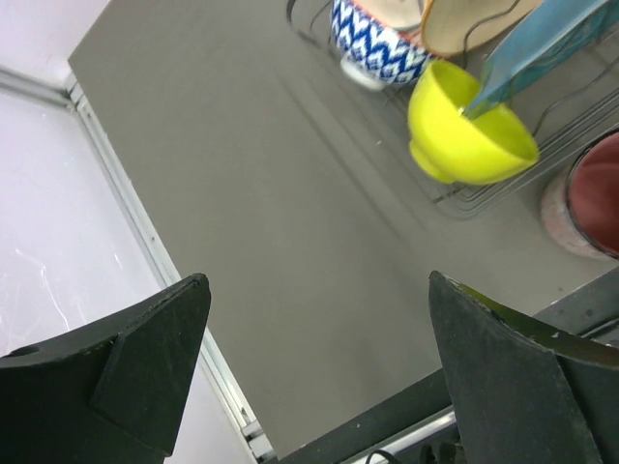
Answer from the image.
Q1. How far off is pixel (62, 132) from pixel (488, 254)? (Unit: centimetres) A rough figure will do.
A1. 68 centimetres

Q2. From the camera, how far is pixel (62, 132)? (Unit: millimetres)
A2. 631 millimetres

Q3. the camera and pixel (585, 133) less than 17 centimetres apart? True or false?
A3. false

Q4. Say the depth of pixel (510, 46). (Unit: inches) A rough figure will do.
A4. 8 inches

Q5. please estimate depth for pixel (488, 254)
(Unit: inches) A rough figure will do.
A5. 14 inches

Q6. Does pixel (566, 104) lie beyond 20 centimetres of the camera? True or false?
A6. true

